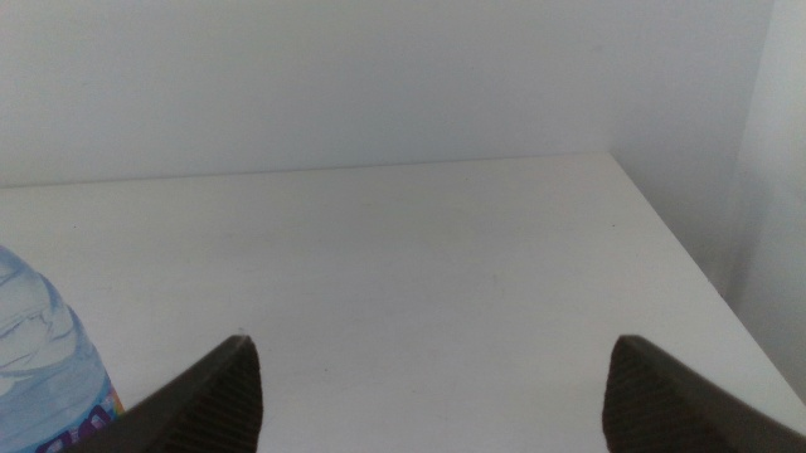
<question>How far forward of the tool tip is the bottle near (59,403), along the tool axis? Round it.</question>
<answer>Approximately 10 centimeters.</answer>
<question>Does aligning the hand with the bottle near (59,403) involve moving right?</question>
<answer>nope</answer>
